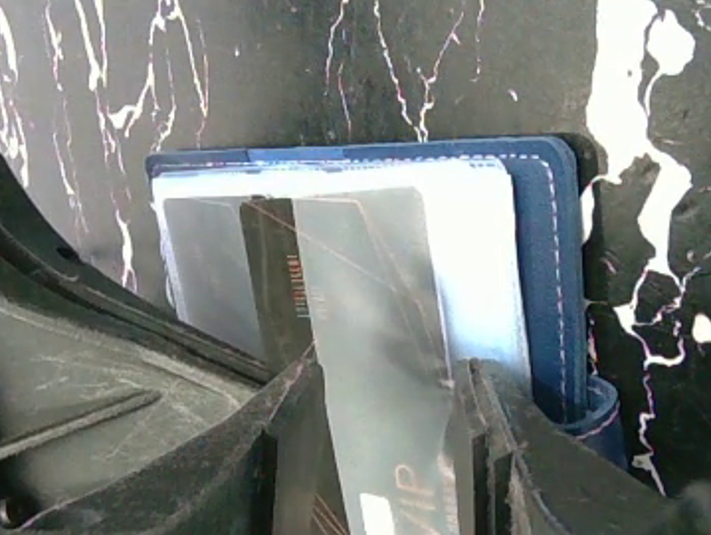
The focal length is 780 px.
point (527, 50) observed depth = 13.0 centimetres
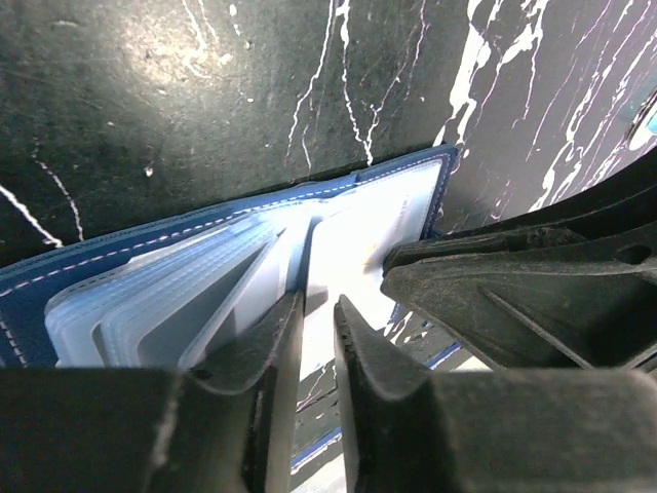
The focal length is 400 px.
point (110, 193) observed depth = 8.6 centimetres
